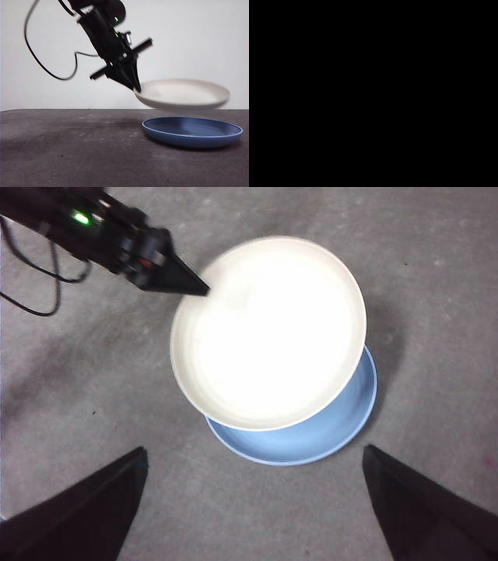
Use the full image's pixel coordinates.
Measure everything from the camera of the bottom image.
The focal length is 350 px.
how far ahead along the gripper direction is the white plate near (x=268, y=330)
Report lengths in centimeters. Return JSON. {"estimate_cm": 25.8}
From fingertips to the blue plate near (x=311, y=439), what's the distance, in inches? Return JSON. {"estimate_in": 10.3}
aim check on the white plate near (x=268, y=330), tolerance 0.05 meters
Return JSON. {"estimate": true}
